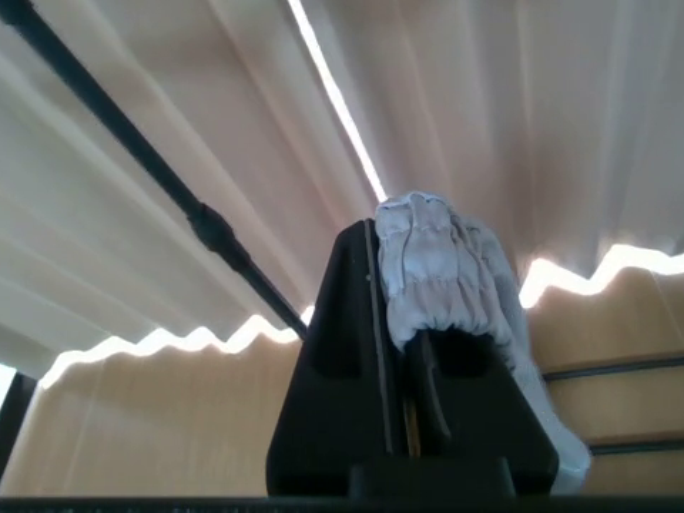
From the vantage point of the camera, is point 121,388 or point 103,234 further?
point 121,388

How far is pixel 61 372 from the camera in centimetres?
169.6

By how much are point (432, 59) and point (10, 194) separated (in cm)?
78.3

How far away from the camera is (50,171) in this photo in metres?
0.816

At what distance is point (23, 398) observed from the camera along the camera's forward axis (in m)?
1.627

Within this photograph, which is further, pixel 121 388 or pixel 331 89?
pixel 121 388

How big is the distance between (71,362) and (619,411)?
68.24 inches

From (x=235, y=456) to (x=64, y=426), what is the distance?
2.295 feet

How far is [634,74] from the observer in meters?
0.653

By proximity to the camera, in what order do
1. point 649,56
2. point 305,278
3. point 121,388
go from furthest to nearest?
1. point 121,388
2. point 305,278
3. point 649,56

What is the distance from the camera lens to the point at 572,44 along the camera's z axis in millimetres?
615

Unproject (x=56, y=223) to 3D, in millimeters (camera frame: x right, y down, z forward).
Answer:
(-575, -68, 939)

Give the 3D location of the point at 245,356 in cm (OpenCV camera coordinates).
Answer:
(-30.1, 31.3, 145.9)

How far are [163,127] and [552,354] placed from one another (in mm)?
980

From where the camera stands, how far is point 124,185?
0.839 m

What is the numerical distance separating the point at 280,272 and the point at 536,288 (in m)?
0.642

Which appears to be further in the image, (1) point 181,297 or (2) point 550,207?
(1) point 181,297

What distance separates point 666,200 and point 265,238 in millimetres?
792

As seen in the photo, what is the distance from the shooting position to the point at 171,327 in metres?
1.425

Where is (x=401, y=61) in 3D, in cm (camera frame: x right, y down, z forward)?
(8.3, -27.2, 64.9)

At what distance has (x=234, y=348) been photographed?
1492 mm

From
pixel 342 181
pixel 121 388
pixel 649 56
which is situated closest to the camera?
pixel 649 56

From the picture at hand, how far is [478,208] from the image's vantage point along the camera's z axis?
91.7 cm
